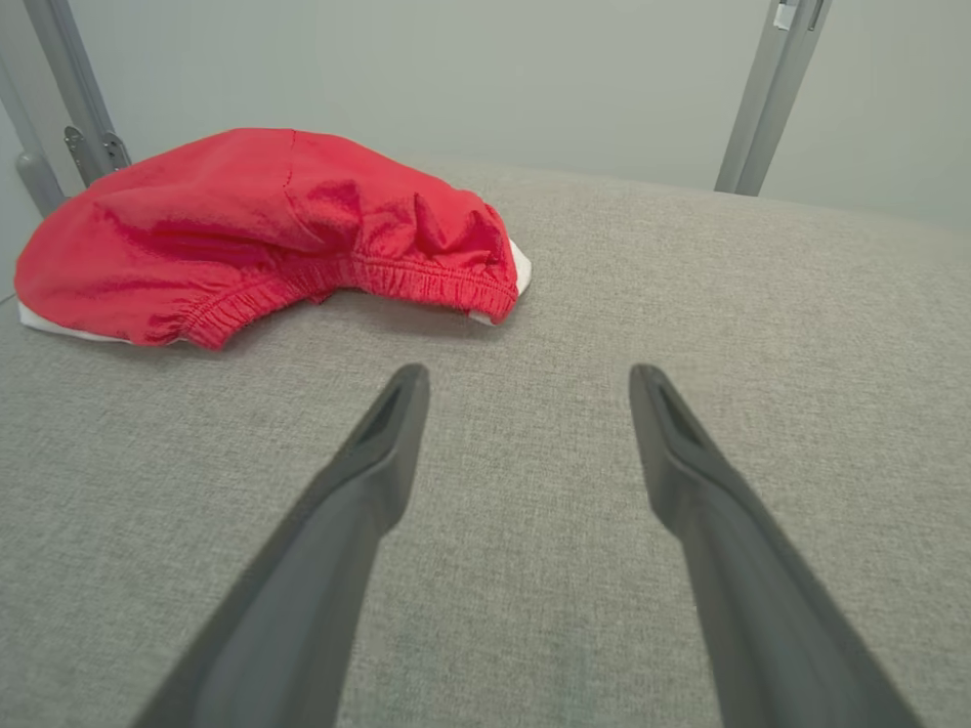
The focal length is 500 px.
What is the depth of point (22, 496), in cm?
17.4
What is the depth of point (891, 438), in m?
0.210
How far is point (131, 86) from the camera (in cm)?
74.3
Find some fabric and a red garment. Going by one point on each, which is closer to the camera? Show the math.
Fabric: pixel (919, 372), depth ≈ 24.1 cm
Red garment: pixel (263, 218), depth ≈ 21.7 cm
Depths: 21.7 < 24.1
Answer: red garment
